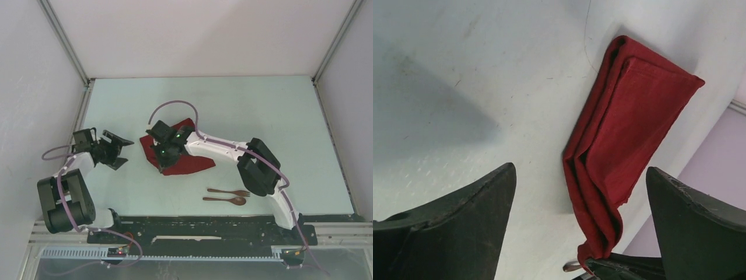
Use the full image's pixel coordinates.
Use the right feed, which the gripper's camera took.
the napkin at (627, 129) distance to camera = 26.1 cm
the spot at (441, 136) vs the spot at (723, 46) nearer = the spot at (441, 136)
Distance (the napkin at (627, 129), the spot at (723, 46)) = 28.5 cm
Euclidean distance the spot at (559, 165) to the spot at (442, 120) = 12.1 cm
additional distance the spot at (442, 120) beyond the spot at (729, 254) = 6.5 cm
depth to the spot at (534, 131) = 17.9 cm
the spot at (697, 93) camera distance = 44.5 cm
